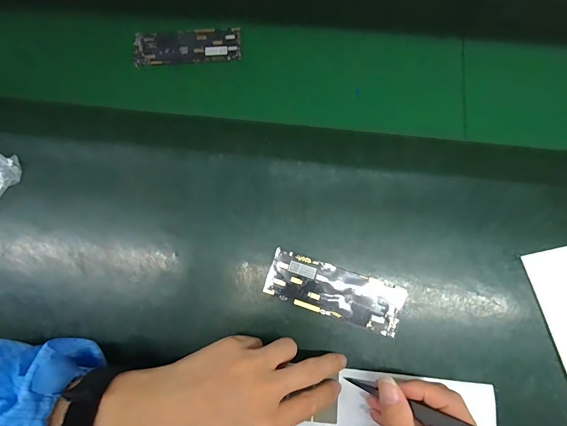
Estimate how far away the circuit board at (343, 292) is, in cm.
27.7
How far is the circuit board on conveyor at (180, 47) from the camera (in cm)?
34.5
